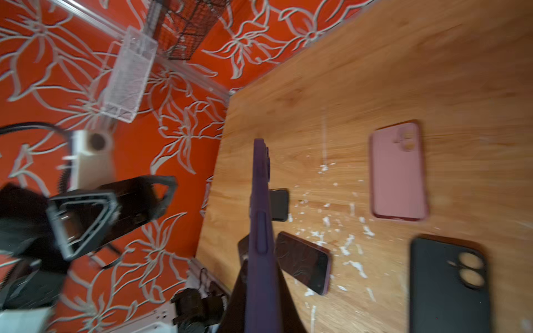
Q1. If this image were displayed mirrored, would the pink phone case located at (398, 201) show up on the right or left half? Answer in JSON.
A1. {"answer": "left"}

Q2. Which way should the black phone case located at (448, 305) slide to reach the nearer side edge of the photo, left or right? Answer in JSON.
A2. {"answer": "right"}

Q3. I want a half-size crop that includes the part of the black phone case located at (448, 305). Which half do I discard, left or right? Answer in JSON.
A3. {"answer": "left"}

